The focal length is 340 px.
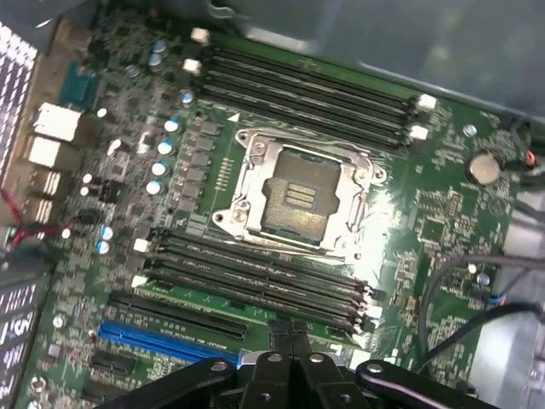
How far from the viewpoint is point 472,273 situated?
220 mm

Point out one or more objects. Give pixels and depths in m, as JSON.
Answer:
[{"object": "empty processor socket", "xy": [299, 192], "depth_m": 0.219}]

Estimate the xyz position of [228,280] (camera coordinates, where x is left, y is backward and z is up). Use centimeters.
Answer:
(2.8, -21.5, -4.6)

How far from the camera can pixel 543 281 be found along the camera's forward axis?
23.5 cm

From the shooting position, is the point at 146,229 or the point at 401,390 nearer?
the point at 401,390

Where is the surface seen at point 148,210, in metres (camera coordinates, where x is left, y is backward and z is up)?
(0.081, -0.219, -0.002)

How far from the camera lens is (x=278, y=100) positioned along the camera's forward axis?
8.62 inches

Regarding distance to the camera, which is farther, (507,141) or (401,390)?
(507,141)

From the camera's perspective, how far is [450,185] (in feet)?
0.737

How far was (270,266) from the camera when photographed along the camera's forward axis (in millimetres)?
217

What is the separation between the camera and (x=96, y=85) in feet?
0.718

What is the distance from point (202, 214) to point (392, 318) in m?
0.143

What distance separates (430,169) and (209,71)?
0.160 m

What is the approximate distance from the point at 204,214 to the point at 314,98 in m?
0.105

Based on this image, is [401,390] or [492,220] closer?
[401,390]

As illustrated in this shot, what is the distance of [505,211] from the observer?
22.6cm

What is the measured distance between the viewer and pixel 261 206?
0.698ft

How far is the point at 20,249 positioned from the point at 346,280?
0.203m
